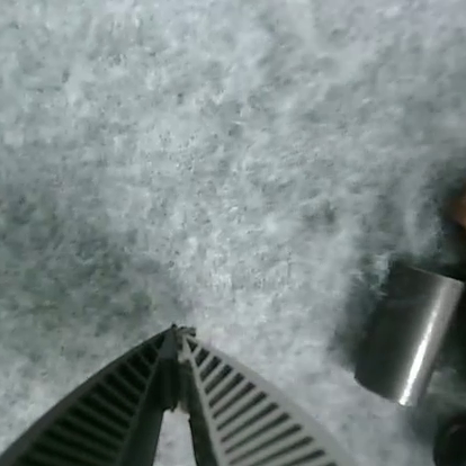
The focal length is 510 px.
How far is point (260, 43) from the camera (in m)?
0.129
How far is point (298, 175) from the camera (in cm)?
13.2
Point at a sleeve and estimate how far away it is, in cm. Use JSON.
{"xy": [406, 333], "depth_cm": 12.6}
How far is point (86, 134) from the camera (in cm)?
13.2
